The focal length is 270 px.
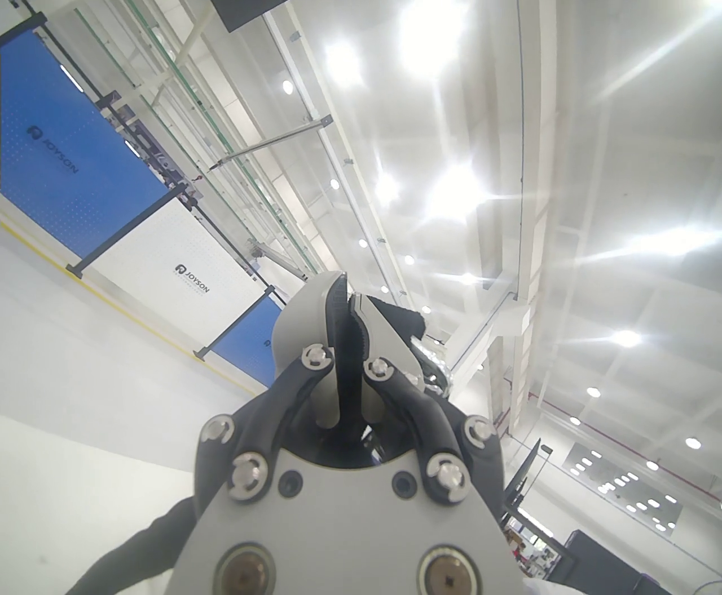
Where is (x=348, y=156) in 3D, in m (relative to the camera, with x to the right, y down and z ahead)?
(-0.038, -2.278, 4.332)

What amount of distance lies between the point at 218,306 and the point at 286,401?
349.6 cm

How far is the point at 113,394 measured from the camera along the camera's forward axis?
1607mm

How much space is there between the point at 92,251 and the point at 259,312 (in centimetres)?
176.7

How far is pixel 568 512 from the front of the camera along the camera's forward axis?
5380mm

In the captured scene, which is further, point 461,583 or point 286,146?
point 286,146

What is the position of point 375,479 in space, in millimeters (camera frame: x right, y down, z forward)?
(6, 43, 62)

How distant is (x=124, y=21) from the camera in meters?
4.119

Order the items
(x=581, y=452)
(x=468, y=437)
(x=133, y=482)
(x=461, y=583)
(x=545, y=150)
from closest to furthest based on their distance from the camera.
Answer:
1. (x=461, y=583)
2. (x=468, y=437)
3. (x=133, y=482)
4. (x=545, y=150)
5. (x=581, y=452)

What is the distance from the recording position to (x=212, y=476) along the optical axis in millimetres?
63

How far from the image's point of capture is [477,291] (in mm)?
5259

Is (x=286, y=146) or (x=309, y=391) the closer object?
(x=309, y=391)

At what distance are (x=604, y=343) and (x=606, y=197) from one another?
2749mm

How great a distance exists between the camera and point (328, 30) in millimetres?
3299

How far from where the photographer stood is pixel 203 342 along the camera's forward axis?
3.274 metres

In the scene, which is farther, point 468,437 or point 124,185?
point 124,185

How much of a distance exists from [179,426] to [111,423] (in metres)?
0.584

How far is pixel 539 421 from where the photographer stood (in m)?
7.062

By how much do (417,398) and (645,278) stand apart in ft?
16.753

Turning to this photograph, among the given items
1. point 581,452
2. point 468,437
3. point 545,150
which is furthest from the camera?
point 581,452

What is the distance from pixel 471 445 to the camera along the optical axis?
0.070 meters

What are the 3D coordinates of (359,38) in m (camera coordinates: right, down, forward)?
(0.096, -3.242, 3.203)

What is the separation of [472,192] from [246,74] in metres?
4.206
